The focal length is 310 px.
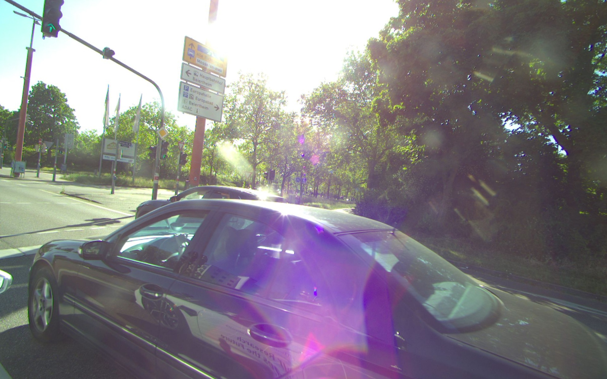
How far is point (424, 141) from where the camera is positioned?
1215 cm

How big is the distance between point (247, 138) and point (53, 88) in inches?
1649

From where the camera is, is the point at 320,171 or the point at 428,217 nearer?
the point at 428,217

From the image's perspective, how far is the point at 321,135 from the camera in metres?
29.7

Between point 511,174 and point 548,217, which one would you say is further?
point 511,174

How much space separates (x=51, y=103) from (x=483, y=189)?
65651 millimetres

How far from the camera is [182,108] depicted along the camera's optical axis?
12490 millimetres

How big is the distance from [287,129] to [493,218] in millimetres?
23981

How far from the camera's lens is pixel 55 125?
54.1 m

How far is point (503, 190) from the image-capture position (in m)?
14.2

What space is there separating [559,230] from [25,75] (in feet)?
118

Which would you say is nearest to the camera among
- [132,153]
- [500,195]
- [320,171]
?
[500,195]

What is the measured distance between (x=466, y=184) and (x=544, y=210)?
4080 millimetres

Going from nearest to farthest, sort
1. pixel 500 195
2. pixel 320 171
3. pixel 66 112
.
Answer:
pixel 500 195 → pixel 320 171 → pixel 66 112

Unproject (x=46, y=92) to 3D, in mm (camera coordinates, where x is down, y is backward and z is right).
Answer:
(-17598, -53938, -44620)

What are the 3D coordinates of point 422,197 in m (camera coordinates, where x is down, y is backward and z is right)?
(0.00, -16.64, 6.27)

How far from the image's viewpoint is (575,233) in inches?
419

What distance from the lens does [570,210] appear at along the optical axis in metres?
12.4

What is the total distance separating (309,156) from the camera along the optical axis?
1255 inches

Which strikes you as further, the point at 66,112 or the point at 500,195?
the point at 66,112

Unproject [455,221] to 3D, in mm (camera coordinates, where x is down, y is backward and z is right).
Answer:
(1037, -14343, 6941)

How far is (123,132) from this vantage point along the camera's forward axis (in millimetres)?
58669

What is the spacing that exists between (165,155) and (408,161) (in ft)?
36.5
